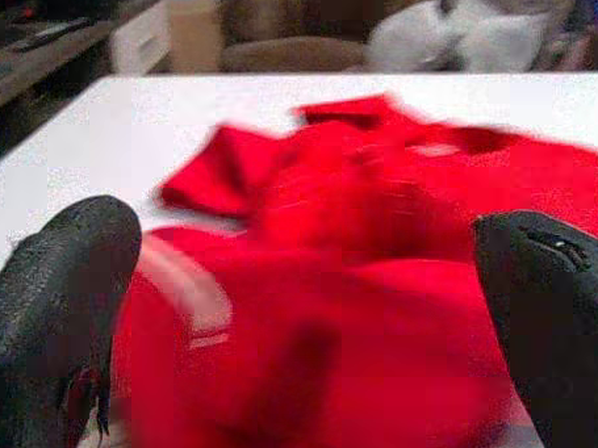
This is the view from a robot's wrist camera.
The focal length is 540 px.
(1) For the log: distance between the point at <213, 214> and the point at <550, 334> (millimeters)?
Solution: Roughly 320 millimeters.
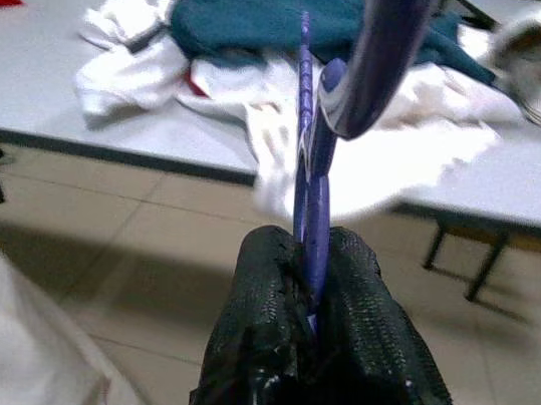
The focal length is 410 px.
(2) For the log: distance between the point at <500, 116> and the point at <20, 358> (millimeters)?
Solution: Roughly 542 millimeters.
